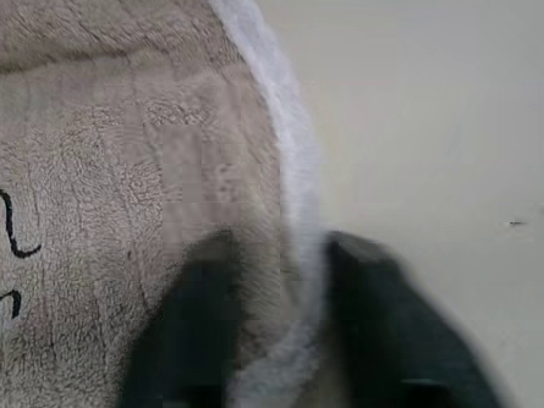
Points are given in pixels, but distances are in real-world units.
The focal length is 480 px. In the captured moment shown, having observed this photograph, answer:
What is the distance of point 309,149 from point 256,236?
23 millimetres

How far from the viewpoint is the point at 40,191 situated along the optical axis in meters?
0.114

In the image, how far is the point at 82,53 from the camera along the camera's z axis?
12.4 cm

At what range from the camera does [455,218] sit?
0.330 ft

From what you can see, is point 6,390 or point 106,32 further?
point 106,32

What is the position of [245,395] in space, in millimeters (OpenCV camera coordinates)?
(-5, 35, 85)

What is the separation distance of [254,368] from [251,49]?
0.072 meters

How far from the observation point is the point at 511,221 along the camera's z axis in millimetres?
100

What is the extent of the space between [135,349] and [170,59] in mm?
75

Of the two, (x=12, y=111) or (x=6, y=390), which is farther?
(x=12, y=111)

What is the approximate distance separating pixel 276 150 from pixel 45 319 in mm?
62

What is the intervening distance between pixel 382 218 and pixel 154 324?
0.050 meters

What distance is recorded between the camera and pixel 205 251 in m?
0.092

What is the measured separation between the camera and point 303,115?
111 millimetres

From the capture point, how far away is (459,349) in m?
0.075

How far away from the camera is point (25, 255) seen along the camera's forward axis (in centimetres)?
10.8

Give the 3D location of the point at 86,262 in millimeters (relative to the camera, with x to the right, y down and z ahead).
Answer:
(-41, 13, 104)

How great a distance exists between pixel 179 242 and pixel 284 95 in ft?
0.135

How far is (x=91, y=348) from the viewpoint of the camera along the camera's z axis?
0.095 metres

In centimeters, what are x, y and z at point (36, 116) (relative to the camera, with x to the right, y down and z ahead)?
(-6.2, -2.3, 12.4)
